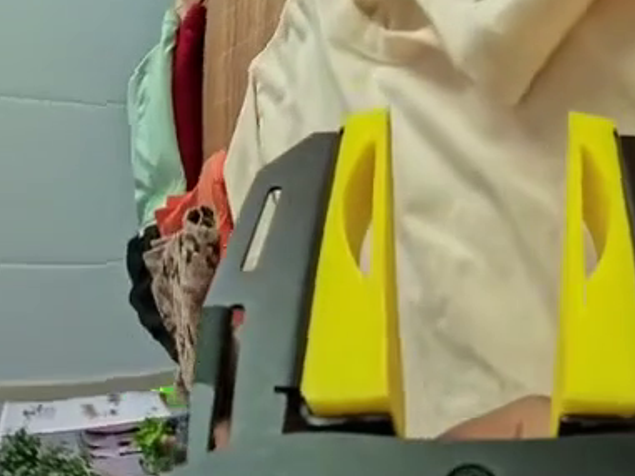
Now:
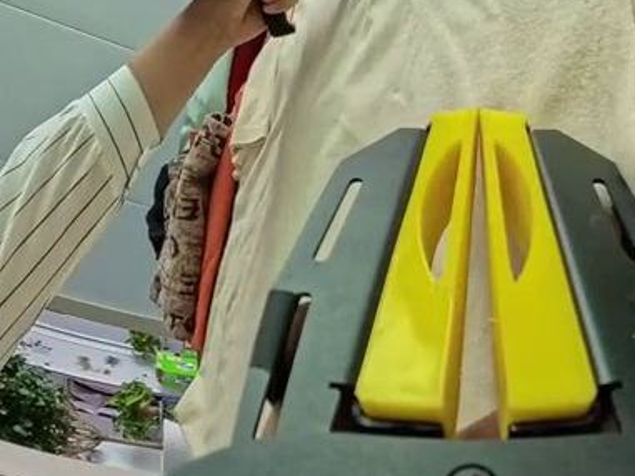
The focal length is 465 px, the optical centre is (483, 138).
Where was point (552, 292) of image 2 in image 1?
moved
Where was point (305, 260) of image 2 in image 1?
moved
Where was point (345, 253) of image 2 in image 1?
moved
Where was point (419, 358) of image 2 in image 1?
moved
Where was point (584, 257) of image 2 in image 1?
moved
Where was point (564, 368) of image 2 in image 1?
moved
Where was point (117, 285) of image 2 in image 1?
[104, 353]
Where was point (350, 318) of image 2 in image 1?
moved
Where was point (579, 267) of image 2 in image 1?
moved
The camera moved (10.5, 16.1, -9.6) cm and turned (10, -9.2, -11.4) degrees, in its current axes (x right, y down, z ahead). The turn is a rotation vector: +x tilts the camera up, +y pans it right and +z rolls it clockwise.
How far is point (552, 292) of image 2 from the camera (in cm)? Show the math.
Match in image 1: it moved, so can't triangulate
Depth by eye ≈ 7.5 cm
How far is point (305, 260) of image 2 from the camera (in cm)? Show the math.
Match in image 1: it moved, so can't triangulate
Depth by eye ≈ 7.9 cm
